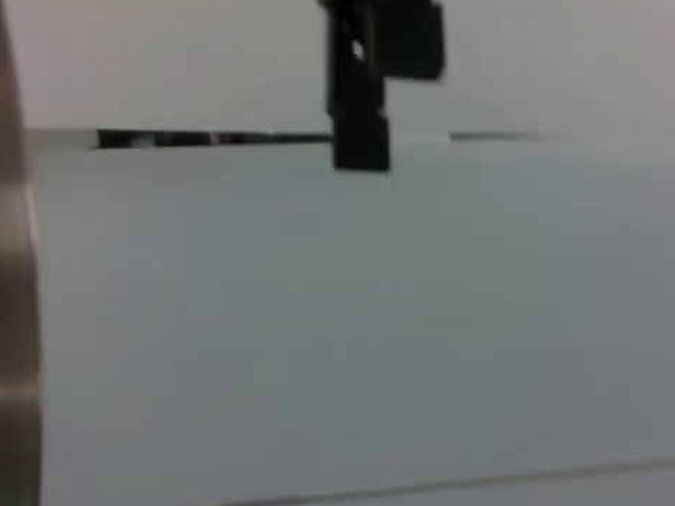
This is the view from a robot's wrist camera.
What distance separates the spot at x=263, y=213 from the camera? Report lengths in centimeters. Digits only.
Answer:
75.3
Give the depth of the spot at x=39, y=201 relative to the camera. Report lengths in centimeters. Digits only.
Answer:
75.2
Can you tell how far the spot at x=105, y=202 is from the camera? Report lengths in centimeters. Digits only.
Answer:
75.5
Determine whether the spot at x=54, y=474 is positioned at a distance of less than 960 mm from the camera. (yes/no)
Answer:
yes
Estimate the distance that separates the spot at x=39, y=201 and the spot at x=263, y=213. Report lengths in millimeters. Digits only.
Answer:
190
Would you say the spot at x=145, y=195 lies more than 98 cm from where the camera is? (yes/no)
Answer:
no
